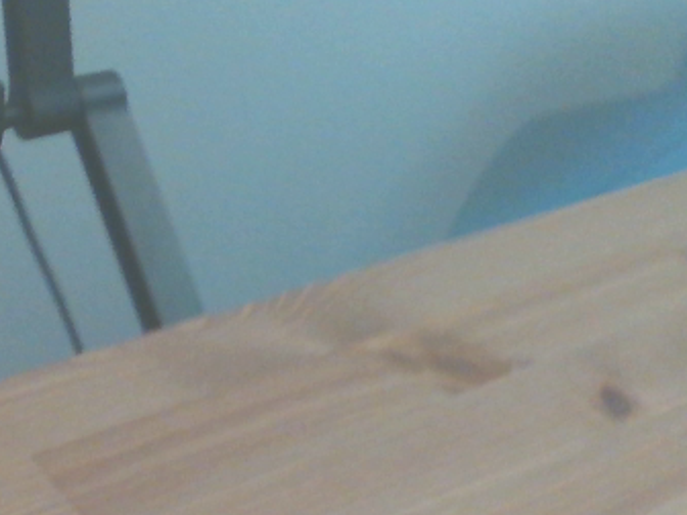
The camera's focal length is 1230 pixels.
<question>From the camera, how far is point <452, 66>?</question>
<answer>103.6 centimetres</answer>
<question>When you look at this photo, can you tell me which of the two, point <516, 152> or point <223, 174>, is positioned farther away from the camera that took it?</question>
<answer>Point <516, 152></answer>
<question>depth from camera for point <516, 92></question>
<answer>111.0 centimetres</answer>
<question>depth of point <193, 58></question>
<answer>84.5 centimetres</answer>
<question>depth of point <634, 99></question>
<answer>123.8 centimetres</answer>
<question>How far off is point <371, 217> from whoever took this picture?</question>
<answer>106.3 centimetres</answer>
